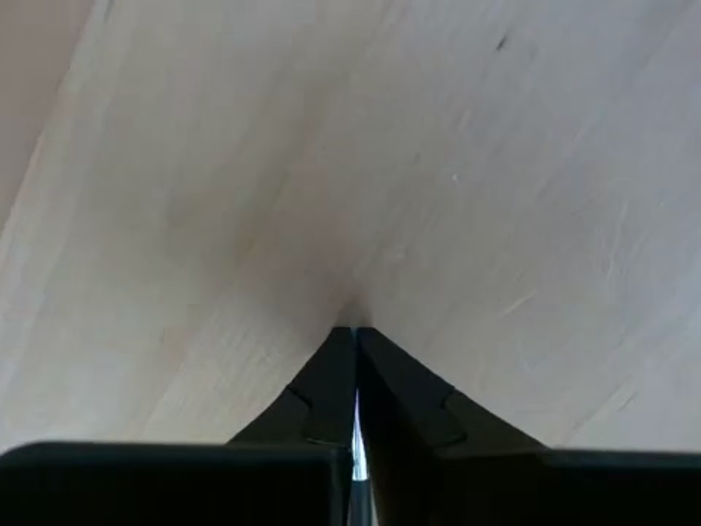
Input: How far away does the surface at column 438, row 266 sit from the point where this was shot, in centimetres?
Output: Maybe 8.5 centimetres.
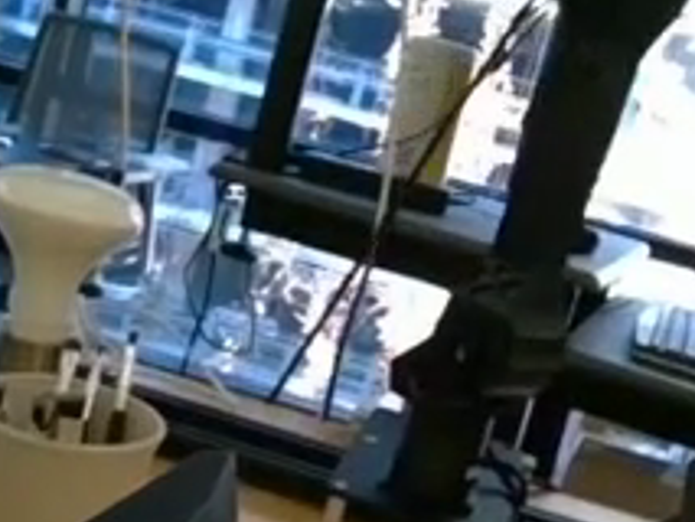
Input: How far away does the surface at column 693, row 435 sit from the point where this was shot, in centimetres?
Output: Maybe 104.1 centimetres.
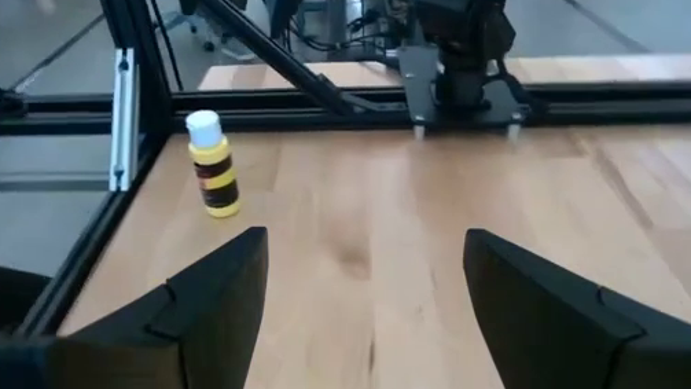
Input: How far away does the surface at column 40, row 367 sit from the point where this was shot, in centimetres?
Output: Maybe 3.3 centimetres.
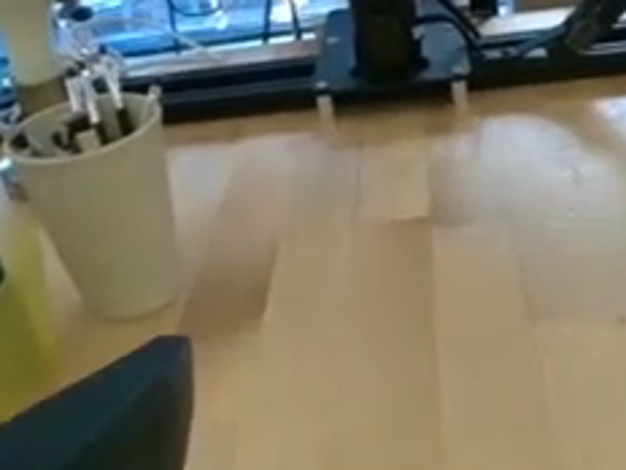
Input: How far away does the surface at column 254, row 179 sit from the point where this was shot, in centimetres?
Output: Maybe 62.6 centimetres.
